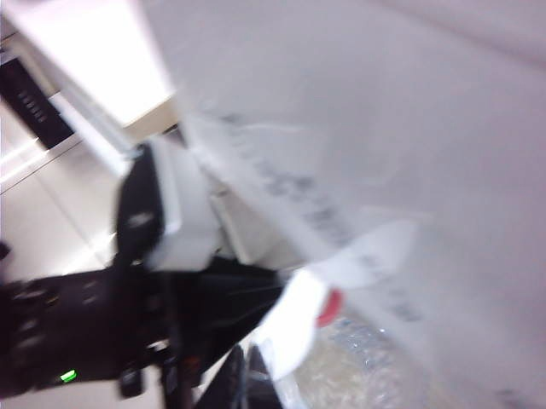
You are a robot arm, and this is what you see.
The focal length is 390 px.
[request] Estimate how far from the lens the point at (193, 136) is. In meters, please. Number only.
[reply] 0.170
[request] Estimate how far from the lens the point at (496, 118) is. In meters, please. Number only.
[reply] 0.052
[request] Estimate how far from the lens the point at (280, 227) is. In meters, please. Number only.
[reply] 0.152
